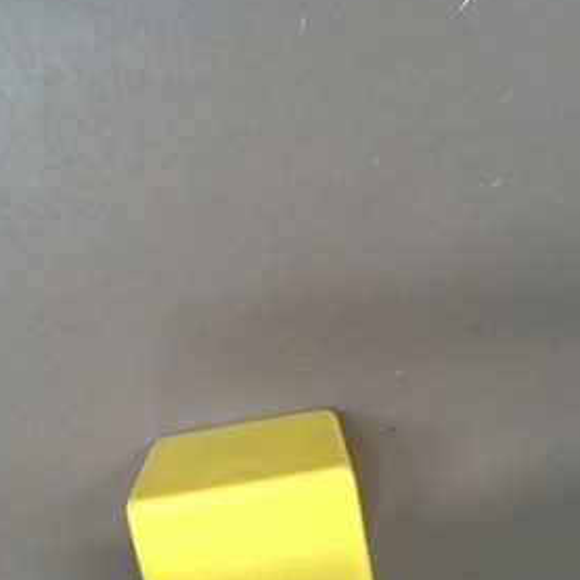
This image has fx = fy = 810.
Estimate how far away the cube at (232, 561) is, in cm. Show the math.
Real size ≈ 4.9 cm
Endpoints: (142, 577), (367, 539)
Size in the image = √((367 - 142)² + (577 - 539)²) = 228 px
Depth = focal length · real size / size in the image = 810 · 4.9 / 228 = 17.4 cm
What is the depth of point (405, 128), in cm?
19.7
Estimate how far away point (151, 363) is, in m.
0.215
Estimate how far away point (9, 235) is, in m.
0.210
